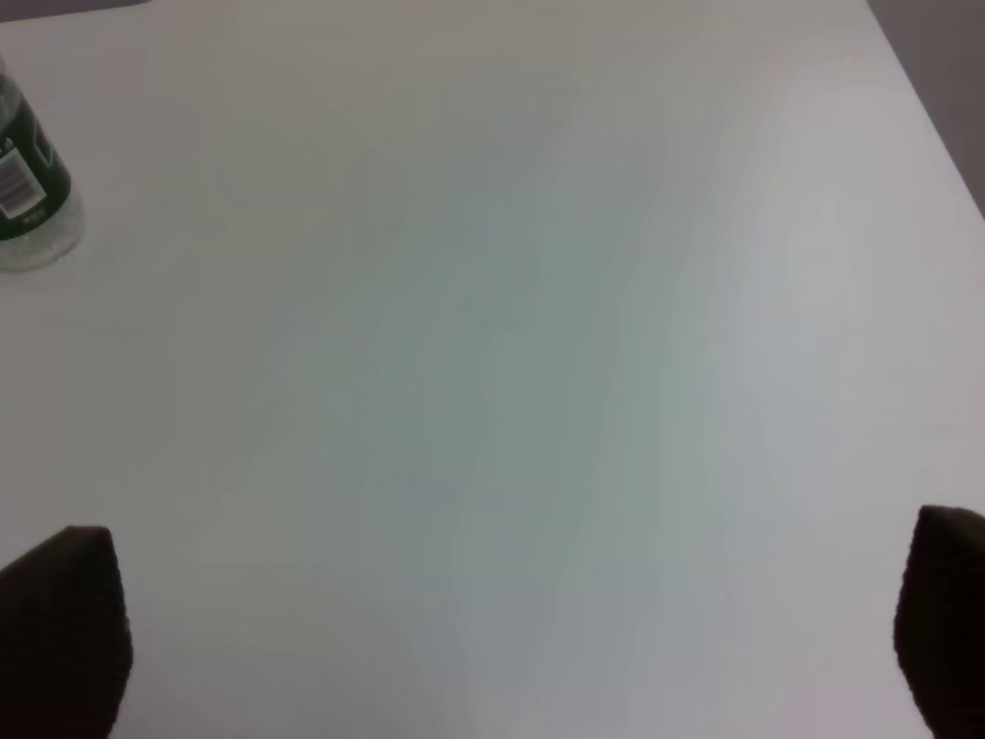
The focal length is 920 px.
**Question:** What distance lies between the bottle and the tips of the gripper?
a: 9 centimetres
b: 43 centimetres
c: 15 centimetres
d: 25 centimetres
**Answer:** b: 43 centimetres

